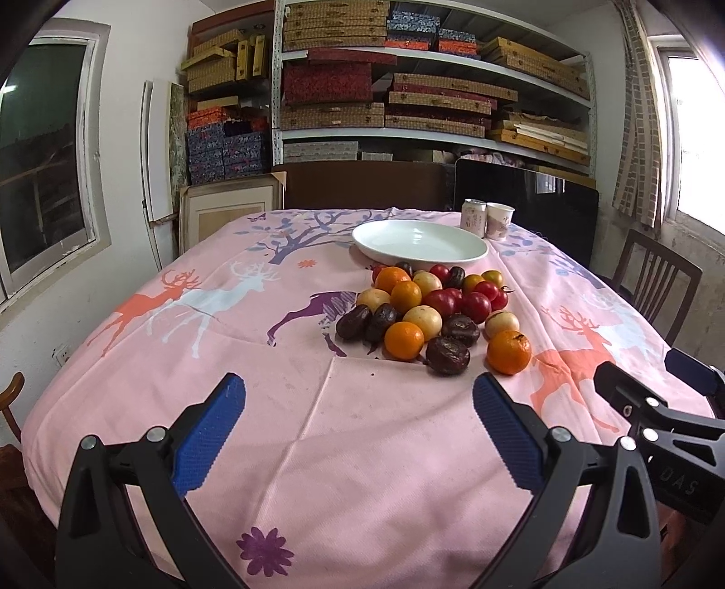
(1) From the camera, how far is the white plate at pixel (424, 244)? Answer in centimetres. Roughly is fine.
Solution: That's 56 cm.
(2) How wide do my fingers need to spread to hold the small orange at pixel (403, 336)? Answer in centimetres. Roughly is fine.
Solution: 4 cm or so.
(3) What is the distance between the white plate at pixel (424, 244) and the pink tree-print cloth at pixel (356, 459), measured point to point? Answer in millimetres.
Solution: They're about 469 mm apart.
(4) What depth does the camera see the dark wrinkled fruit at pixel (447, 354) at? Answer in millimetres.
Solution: 240 mm from the camera.
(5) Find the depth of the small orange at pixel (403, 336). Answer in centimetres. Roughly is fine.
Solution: That's 26 cm.
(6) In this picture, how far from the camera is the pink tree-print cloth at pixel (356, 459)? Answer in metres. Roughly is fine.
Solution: About 0.16 m from the camera.
